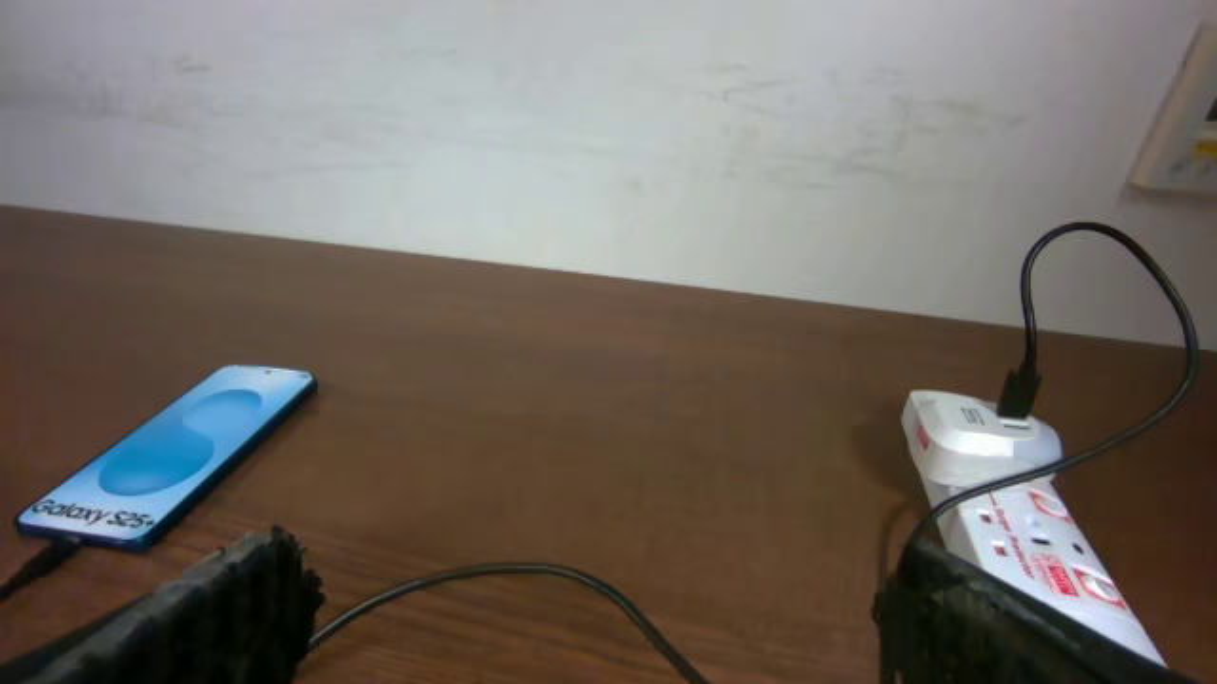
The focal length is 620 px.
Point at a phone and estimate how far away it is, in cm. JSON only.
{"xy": [128, 494], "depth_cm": 32.5}
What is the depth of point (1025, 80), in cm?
50.4
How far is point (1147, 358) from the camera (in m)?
0.547
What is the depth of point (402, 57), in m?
0.582
